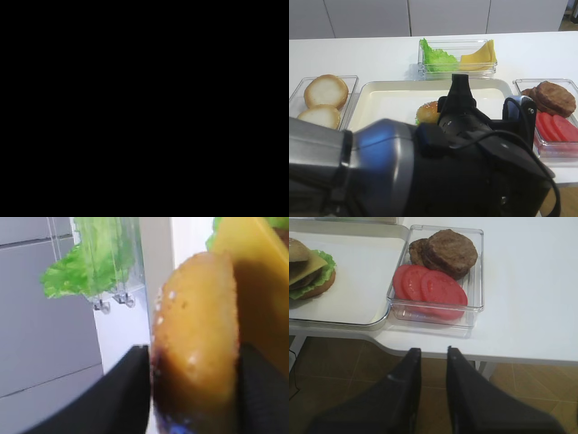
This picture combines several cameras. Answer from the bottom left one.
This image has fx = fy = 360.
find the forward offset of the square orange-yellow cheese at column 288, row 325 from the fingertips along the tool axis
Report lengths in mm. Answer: It's 23 millimetres.
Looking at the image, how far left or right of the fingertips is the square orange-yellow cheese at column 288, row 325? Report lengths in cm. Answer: Close to 4 centimetres right.
